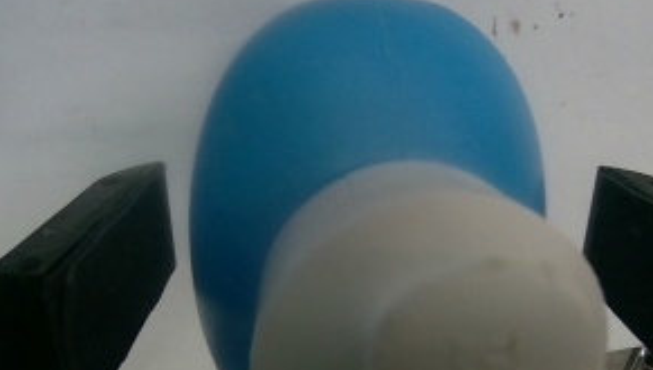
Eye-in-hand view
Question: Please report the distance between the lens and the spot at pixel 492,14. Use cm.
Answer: 21.8 centimetres

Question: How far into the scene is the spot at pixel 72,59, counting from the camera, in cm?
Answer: 20.6 centimetres

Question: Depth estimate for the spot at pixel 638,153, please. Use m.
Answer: 0.245 metres

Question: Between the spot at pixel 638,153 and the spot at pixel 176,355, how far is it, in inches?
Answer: 10.1 inches

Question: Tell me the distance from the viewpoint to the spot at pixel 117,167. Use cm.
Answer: 22.1 centimetres

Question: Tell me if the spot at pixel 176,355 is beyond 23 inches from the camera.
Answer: no

